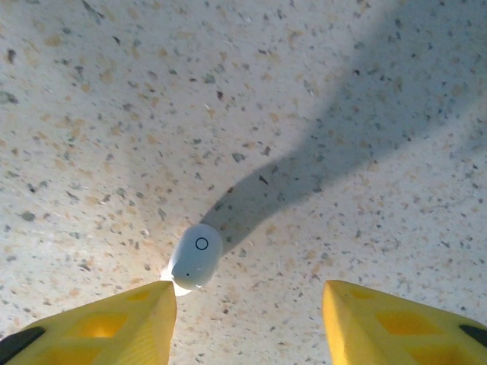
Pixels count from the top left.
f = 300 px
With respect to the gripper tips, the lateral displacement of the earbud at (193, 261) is 18 mm left.
